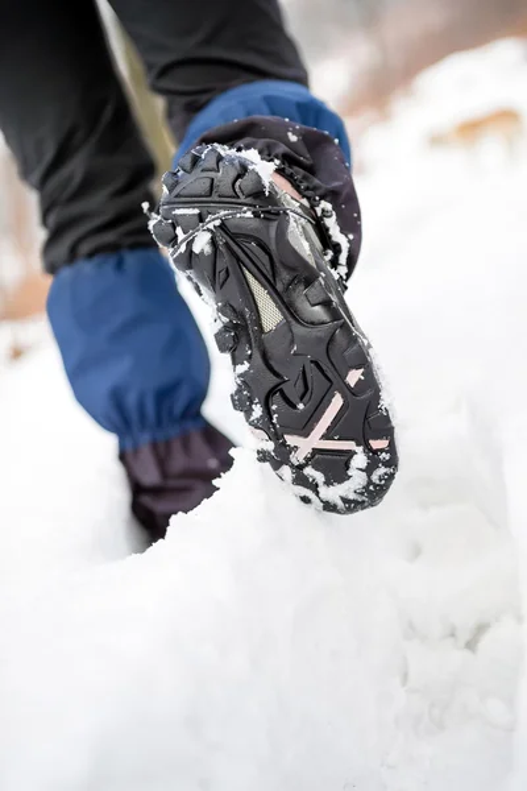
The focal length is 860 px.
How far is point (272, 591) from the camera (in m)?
0.565
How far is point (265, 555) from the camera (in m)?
0.582
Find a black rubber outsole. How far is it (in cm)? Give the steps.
Position in the image: (282, 327)
Opposite edges: (195, 150), (366, 506)
Size in pixels = √((366 - 195)² + (506 - 150)²) = 395 px
Real size ≈ 27.0 cm
Distance = focal length · real size / size in pixels = 860 · 27.0 / 395 = 58.8 cm
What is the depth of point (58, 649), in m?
0.535
